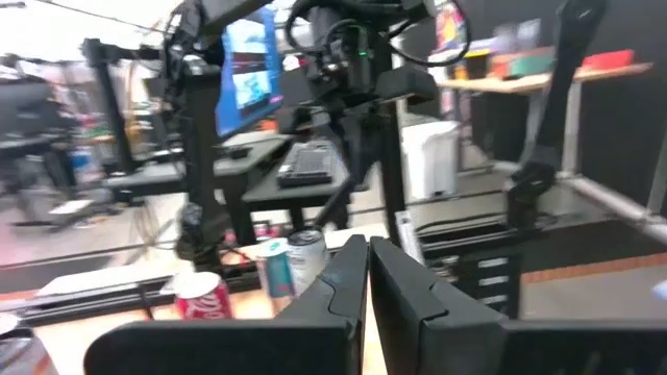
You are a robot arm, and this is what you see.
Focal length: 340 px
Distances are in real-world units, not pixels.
straight-line distance point 592,171 to point 102,234: 4.5 m.
depth reading for point 586,242: 2.4 m.
point 458,105 distance to camera: 3.3 m.
farther from viewpoint point 287,207 vs point 626,50: Point 626,50.
point 287,207–point 458,105 distance: 2.9 m.
point 592,171 depth from viewpoint: 2.9 m.
point 102,234 z-depth: 3.2 m.
Distance (point 401,291, point 586,242): 2.9 m.
